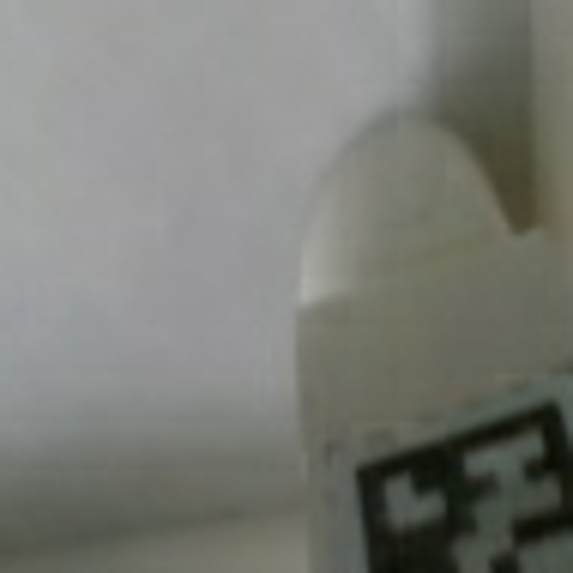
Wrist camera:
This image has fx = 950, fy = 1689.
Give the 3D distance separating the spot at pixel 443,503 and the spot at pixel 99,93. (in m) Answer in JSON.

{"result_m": 0.072}

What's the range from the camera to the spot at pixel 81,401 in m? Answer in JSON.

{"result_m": 0.149}

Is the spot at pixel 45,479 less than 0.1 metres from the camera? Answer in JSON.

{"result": false}

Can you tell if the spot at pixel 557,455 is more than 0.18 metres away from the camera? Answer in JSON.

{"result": false}

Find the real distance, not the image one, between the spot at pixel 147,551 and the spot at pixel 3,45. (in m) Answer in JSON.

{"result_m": 0.048}

